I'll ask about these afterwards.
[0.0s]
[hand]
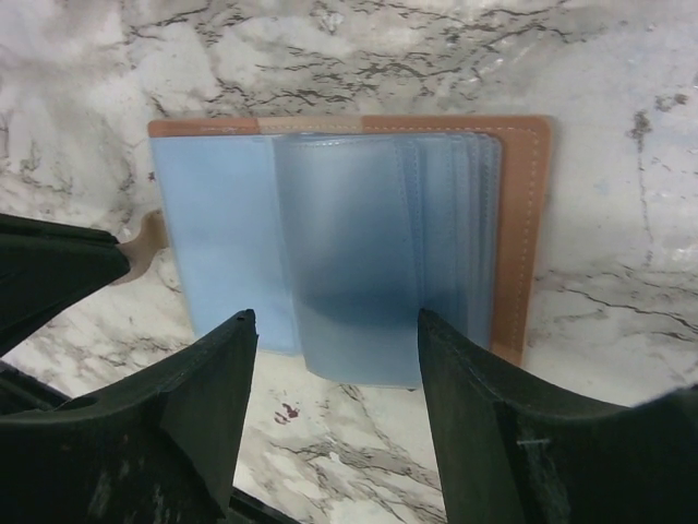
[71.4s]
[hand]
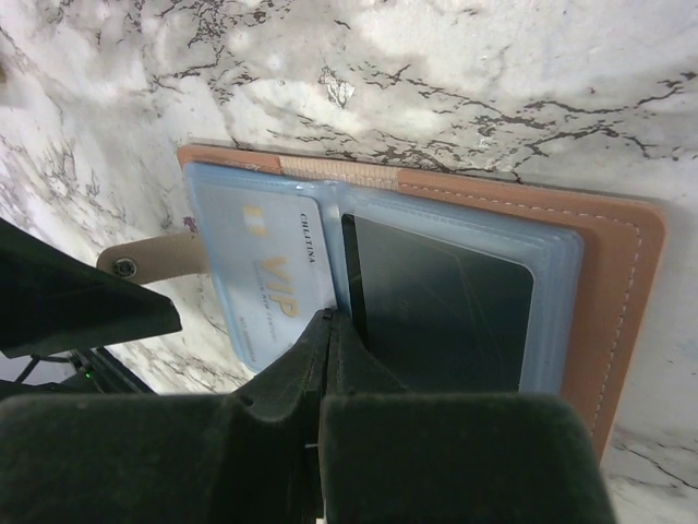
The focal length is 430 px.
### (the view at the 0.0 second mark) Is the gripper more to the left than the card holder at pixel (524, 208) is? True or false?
true

